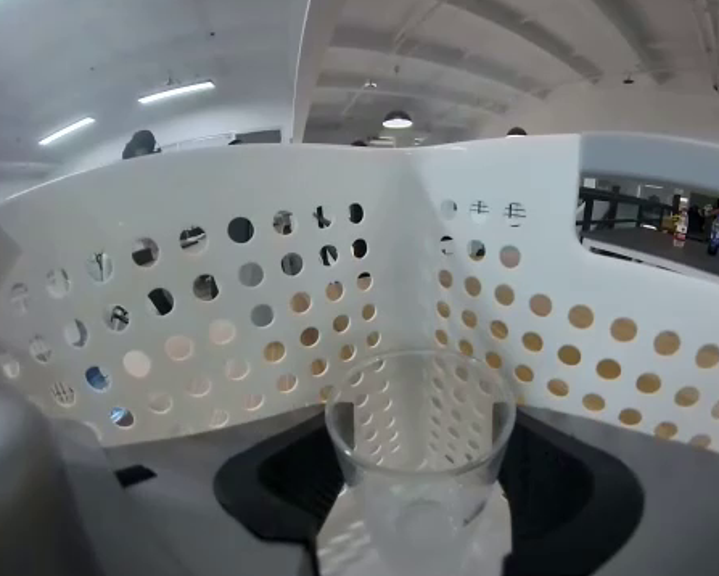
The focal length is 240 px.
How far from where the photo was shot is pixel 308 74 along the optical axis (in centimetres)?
198.7

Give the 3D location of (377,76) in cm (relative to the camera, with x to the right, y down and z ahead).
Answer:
(13.5, -447.2, 425.4)

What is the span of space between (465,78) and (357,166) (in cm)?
621.4

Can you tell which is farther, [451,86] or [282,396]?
[451,86]

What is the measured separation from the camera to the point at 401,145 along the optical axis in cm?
675.7

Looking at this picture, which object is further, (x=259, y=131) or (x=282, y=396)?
(x=259, y=131)

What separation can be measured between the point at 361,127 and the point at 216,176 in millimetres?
7785

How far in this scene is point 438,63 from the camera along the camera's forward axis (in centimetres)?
356.4

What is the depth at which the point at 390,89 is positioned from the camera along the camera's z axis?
479.4cm

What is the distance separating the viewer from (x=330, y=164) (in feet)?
0.685

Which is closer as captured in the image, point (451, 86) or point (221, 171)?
point (221, 171)

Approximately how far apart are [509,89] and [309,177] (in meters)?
6.916

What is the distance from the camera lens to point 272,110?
4.177m

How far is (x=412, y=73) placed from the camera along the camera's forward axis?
4045mm

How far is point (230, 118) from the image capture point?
4106 mm

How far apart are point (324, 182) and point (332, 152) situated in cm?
2.9

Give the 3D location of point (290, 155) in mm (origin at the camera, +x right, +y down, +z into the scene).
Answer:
(-61, -109, 193)

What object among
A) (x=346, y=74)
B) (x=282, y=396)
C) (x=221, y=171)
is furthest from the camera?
(x=346, y=74)

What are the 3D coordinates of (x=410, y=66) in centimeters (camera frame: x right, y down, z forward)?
(76.5, -439.8, 378.7)

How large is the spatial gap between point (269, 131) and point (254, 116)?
1.312 feet

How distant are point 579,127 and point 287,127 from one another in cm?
637.5

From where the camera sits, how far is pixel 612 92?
2.461m

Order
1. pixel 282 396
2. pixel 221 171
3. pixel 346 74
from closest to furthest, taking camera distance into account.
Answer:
pixel 221 171
pixel 282 396
pixel 346 74
